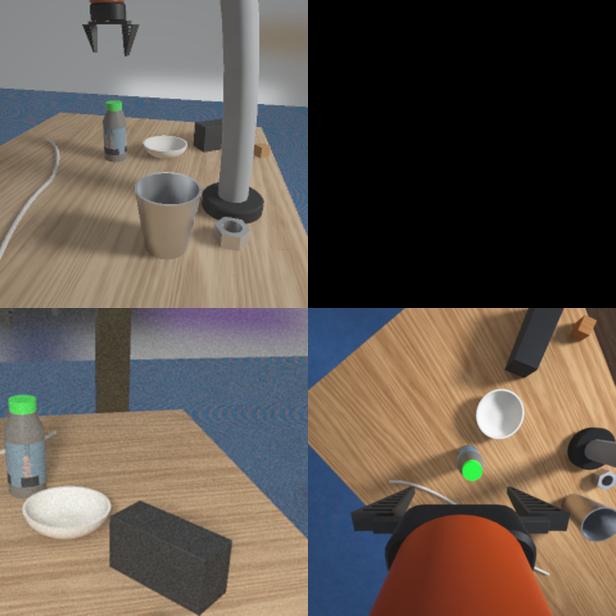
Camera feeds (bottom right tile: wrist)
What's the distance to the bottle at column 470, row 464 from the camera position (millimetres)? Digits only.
243
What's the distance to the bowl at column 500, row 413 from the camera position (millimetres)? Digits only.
332
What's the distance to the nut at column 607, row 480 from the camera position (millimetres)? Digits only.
369
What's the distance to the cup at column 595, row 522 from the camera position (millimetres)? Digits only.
354
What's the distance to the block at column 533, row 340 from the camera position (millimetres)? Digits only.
254
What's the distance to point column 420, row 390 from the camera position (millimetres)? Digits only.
321
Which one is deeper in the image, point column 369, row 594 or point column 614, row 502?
point column 369, row 594
